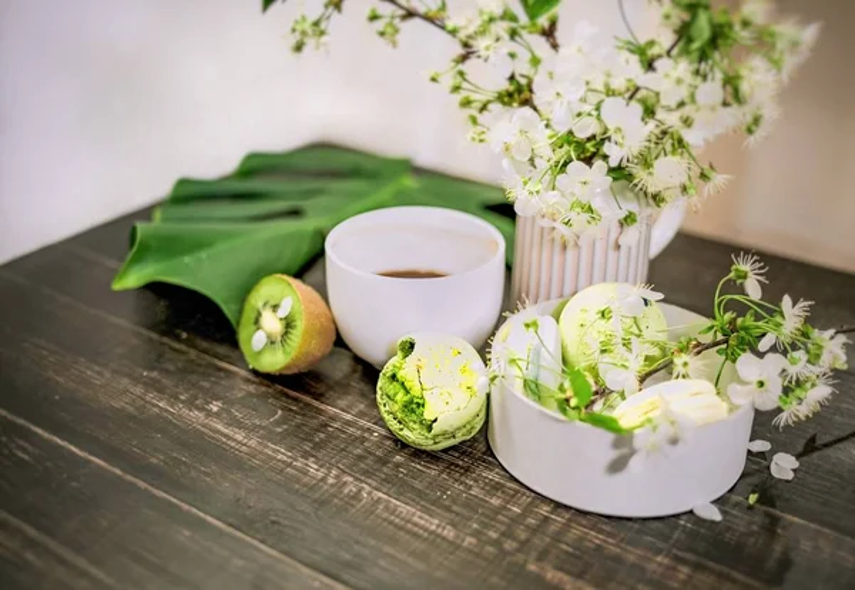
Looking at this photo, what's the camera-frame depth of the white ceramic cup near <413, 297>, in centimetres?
73.8cm
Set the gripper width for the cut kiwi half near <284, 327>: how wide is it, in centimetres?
4.8cm
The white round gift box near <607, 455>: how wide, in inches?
4.4in
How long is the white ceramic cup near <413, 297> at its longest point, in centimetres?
8.8cm
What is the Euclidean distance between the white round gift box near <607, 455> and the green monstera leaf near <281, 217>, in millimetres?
338mm
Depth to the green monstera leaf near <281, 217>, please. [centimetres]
93.7cm
